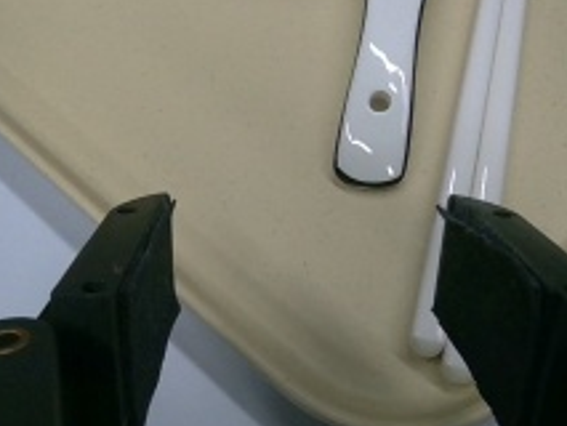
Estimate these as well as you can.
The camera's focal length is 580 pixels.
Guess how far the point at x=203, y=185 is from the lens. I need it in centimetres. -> 19.2 centimeters
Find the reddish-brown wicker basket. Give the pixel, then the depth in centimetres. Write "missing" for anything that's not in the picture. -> missing
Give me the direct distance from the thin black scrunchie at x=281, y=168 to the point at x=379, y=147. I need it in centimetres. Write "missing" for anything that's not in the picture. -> missing
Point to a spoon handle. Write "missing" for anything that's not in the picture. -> x=387, y=86
